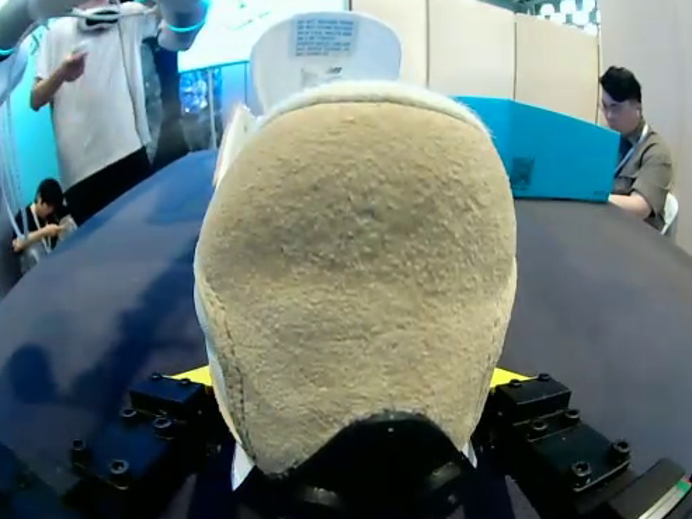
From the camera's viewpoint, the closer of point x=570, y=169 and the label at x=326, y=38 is the label at x=326, y=38.
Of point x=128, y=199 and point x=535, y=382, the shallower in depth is point x=535, y=382.
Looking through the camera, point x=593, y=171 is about 0.363 m away.
